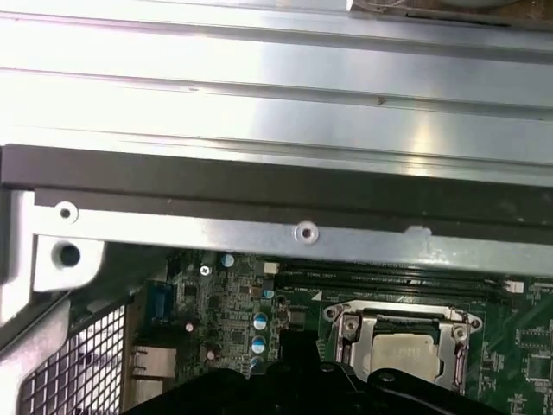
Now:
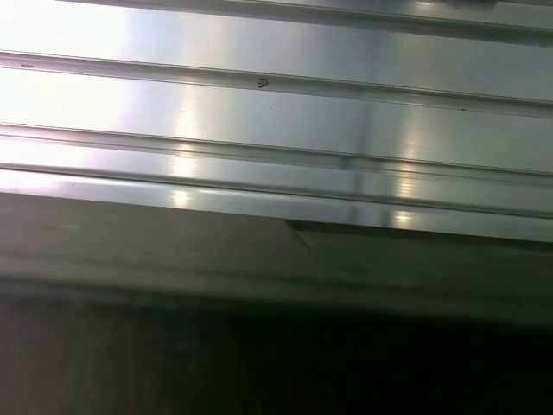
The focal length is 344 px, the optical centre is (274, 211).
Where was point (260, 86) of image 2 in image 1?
[379, 103]
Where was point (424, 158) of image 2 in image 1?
[510, 158]
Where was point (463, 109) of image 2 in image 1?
[540, 119]
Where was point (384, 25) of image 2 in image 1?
[480, 55]
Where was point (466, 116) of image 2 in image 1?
[543, 124]
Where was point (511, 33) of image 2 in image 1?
out of view
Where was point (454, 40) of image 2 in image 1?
[535, 65]
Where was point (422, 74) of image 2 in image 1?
[510, 93]
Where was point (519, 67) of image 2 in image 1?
out of view
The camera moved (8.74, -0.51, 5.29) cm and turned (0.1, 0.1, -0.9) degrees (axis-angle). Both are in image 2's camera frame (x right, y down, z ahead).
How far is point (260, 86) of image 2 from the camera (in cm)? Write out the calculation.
Same point in image 1: (379, 103)
Lens distortion: small
Without the rotation = (379, 103) rotated by (-0.1, -0.1, 0.9) degrees = (380, 105)
Parallax in x = 380 − 260 = 120 px
Pixels from centre = 380 − 274 = 106 px
Depth = (focal length × move right − pixels from centre × move ahead) / parallax = (344 × 8.74 − 106 × 5.29) / 120 = (3006.56 − 560.74) / 120 = 2445.82 / 120 = 20.4 cm
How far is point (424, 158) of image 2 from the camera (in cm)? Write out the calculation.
Same point in image 1: (510, 158)
Lens distortion: small
Without the rotation = (510, 158) rotated by (-0.1, -0.1, 0.9) degrees = (510, 162)
Parallax in x = 510 − 424 = 86 px
Pixels from centre = 510 − 274 = 236 px
Depth = (focal length × move right − pixels from centre × move ahead) / parallax = (344 × 8.74 − 236 × 5.29) / 86 = (3006.56 − 1248.44) / 86 = 1758.12 / 86 = 20.4 cm
